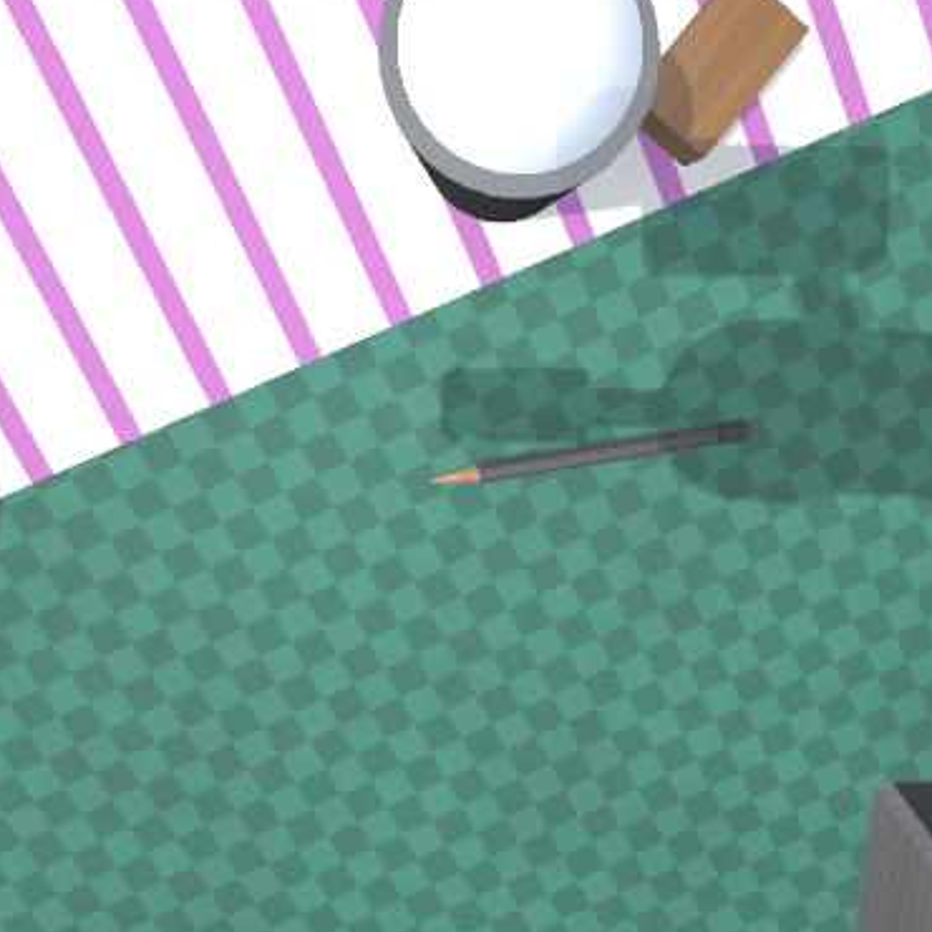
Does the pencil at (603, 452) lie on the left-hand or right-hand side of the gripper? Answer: Right.
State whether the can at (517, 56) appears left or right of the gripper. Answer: Right.
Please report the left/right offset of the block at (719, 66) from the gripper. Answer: Right: 8.4 centimetres.
